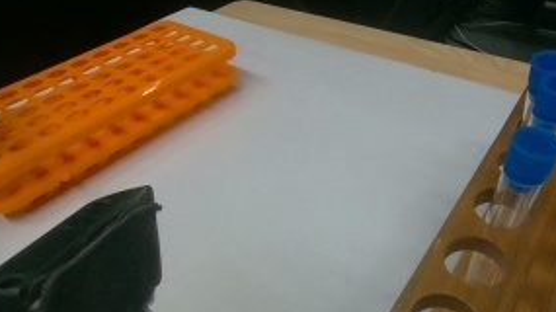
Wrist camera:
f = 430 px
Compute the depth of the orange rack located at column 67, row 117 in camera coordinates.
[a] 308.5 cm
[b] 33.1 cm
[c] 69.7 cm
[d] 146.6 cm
[b]
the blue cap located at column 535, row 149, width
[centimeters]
1.4 cm
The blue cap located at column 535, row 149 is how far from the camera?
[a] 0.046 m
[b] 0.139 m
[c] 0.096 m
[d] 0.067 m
[b]
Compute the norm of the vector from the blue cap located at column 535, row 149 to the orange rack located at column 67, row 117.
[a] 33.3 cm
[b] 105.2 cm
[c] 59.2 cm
[a]
